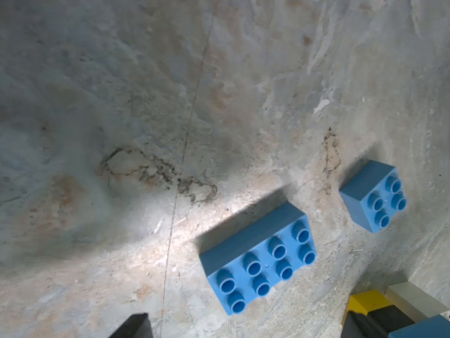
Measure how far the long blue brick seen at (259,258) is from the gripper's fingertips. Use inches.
1.6

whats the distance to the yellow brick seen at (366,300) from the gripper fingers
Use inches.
6.1

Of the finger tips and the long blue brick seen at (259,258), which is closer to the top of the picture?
the long blue brick seen at (259,258)

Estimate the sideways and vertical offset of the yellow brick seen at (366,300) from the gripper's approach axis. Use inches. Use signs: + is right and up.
4.1, -3.3

